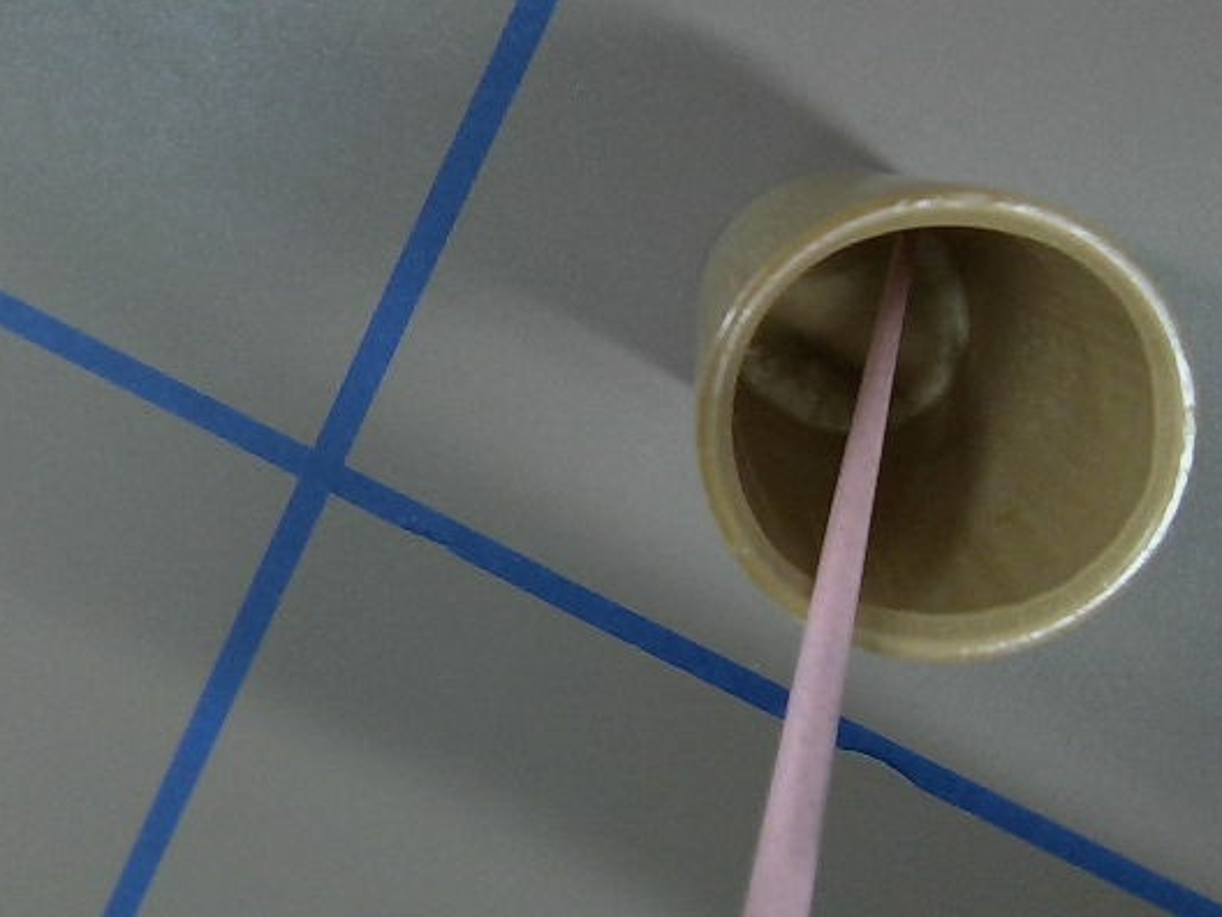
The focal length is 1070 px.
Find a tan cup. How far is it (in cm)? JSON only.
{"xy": [1044, 424], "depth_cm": 22.6}
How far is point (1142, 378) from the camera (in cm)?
18.1
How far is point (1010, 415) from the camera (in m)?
0.244
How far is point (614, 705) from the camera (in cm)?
32.9
